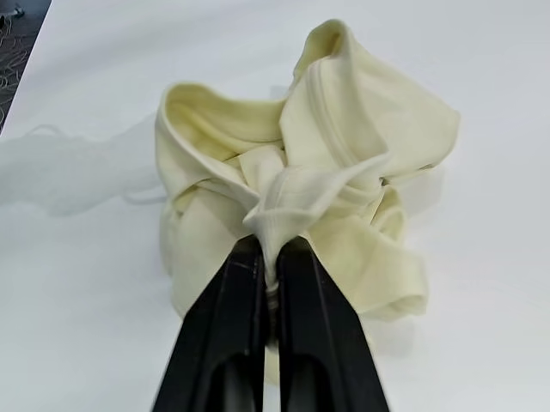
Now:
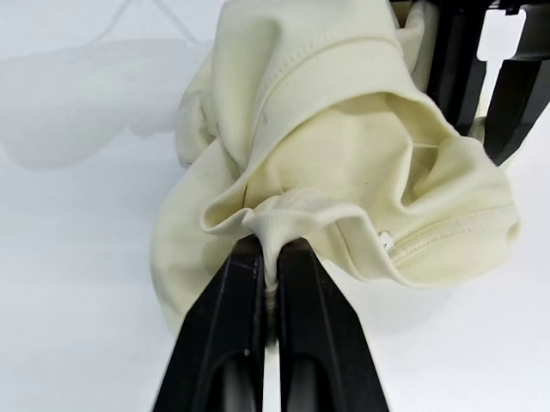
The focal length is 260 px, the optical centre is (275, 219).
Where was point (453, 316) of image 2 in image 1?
[467, 355]
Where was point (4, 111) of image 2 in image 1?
[21, 270]
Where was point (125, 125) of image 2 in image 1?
[120, 254]
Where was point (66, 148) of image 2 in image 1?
[75, 289]
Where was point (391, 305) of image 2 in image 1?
[399, 360]
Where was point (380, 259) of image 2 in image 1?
hidden
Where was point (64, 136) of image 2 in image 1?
[72, 278]
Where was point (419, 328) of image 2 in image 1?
[436, 378]
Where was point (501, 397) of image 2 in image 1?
out of view
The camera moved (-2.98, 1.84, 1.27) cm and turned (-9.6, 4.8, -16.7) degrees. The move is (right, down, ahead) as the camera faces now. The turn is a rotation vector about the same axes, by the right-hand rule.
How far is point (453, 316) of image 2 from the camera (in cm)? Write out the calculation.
Match in image 1: (467, 355)
Lens distortion: small
Without the rotation = (467, 355) rotated by (9.6, -4.8, 16.7) degrees = (388, 338)
Shift in x = 388 - 453 = -65 px
Pixels from centre = 388 - 275 = 113 px
Depth = (focal length * move right - pixels from centre * move ahead) / shift = (260 * (-2.98) - 113 * 1.27) / (-65) = (-774.8 - 143.51) / (-65) = -918.31 / (-65) = 14.1 cm
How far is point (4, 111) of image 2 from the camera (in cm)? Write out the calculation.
Match in image 1: (21, 270)
Lens distortion: too large to triangulate
Estimated depth ≈ 16.0 cm
